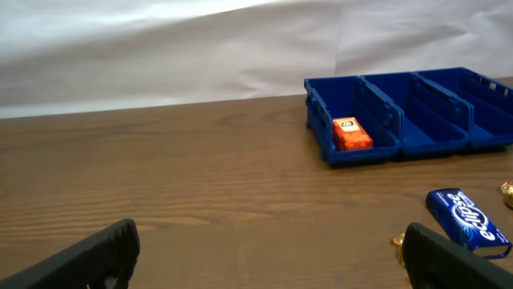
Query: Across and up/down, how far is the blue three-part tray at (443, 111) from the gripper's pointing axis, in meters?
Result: You'd move 0.248m right and 0.075m down.
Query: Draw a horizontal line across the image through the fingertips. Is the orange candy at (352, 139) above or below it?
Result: In the image, the orange candy at (352, 139) is above the fingertips.
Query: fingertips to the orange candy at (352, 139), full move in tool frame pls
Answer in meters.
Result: Go 0.104m right, 0.099m down and 0.277m forward.
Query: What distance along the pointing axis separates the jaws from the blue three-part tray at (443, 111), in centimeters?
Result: About 33.3cm along the axis.
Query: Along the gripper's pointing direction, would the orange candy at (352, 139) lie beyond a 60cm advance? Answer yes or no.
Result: no
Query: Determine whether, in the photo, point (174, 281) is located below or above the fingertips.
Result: In the photo, point (174, 281) is below the fingertips.
